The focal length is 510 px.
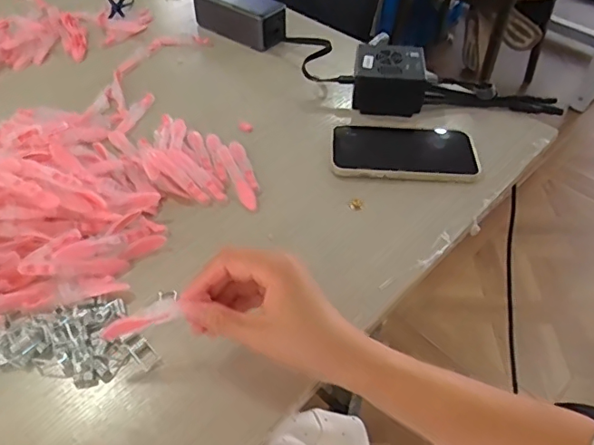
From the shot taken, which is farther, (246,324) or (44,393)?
(44,393)

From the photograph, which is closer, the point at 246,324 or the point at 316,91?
the point at 246,324

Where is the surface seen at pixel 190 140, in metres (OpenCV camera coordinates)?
(-0.109, -0.084, 0.519)

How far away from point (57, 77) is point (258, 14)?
255 mm

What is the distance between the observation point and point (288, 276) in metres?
0.327

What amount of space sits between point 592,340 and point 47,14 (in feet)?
4.461

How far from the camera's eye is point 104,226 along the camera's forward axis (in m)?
0.433

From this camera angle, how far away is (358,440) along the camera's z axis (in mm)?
479

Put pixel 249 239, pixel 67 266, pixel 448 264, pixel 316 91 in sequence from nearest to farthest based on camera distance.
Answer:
pixel 67 266 → pixel 249 239 → pixel 316 91 → pixel 448 264

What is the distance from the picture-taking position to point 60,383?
1.188ft

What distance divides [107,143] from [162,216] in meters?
0.116

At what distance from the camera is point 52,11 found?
698mm

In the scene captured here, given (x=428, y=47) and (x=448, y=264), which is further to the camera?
(x=428, y=47)

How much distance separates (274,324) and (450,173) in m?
0.257

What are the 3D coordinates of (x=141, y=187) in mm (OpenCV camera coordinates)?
(-145, -33, 474)

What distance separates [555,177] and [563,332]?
1.934 ft

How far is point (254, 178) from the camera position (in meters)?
0.484

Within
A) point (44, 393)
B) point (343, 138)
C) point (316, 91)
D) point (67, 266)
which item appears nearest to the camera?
point (44, 393)

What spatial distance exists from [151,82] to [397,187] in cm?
32.1

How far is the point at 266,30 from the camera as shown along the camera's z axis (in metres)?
0.630

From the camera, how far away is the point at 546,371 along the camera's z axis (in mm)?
1243

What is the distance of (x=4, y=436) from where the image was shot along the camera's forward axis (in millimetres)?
344

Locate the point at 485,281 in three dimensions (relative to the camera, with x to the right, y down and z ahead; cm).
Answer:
(48.2, 14.9, 130.7)
